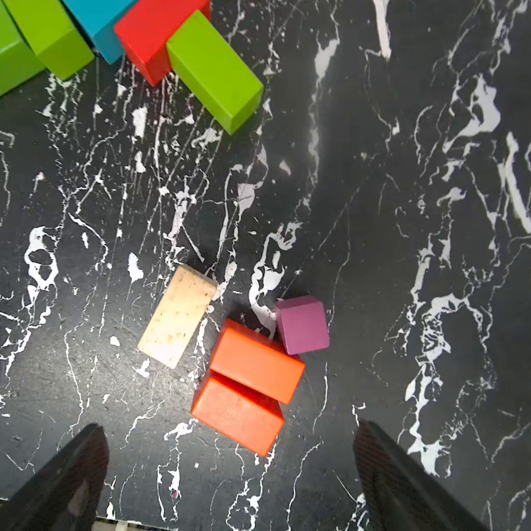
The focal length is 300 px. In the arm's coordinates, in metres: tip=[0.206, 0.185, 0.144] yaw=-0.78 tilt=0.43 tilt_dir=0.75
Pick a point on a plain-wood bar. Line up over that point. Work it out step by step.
Plain-wood bar: at (177, 315)
Spot straight below the gripper: (240, 345)
Error right in the image ≈ -0.042 m
Error up in the image ≈ 0.019 m
Image right, in the arm's axes = (cos(yaw), sin(yaw)) = (cos(-0.78), sin(-0.78)) = (0.711, -0.703)
Image up, in the arm's axes = (-sin(yaw), cos(yaw)) = (0.703, 0.711)
Move = error right × image right + error up × image up = -0.042 × (0.711, -0.703) + 0.019 × (0.703, 0.711) = (-0.017, 0.043) m
Target = tip + move = (0.206, 0.185) + (-0.017, 0.043) = (0.189, 0.228) m
Length of the move = √((-0.017)² + 0.043²) = 0.046 m
Lined up before the move (within 0.02 m)? 0.046 ≥ 0.02, so no
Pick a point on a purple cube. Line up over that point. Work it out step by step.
Purple cube: at (302, 324)
Spot straight below the gripper: (240, 345)
Error right in the image ≈ 0.040 m
Error up in the image ≈ 0.013 m
Image right, in the arm's axes = (cos(yaw), sin(yaw)) = (cos(-0.78), sin(-0.78)) = (0.711, -0.703)
Image up, in the arm's axes = (-sin(yaw), cos(yaw)) = (0.703, 0.711)
Move = error right × image right + error up × image up = 0.040 × (0.711, -0.703) + 0.013 × (0.703, 0.711) = (0.038, -0.019) m
Target = tip + move = (0.206, 0.185) + (0.038, -0.019) = (0.244, 0.166) m
Length of the move = √(0.038² + (-0.019)²) = 0.042 m
Lined up before the move (within 0.02 m)? 0.042 ≥ 0.02, so no
